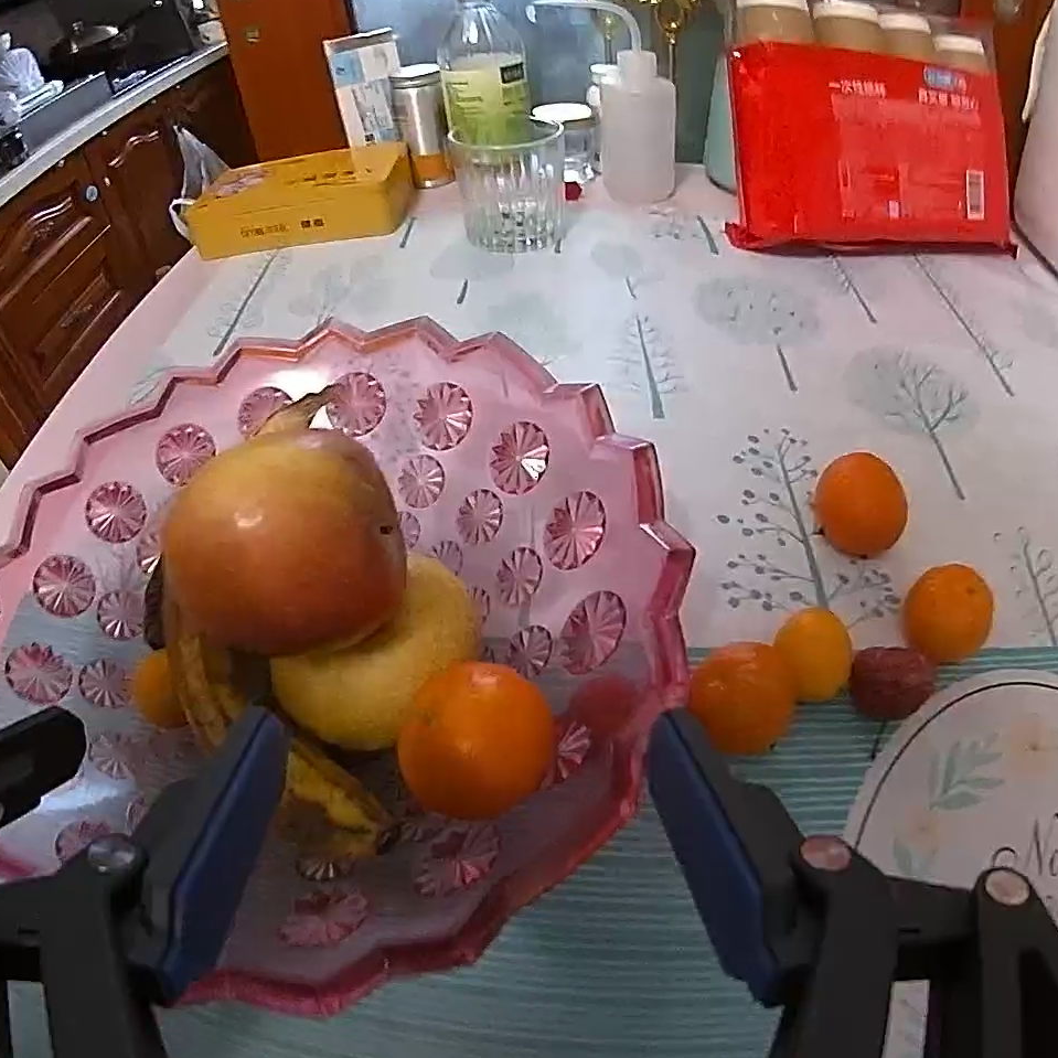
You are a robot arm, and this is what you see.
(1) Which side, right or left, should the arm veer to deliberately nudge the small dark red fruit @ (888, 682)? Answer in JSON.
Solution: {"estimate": "right"}
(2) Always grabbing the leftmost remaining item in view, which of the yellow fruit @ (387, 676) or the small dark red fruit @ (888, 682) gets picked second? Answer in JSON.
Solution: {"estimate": "the small dark red fruit"}
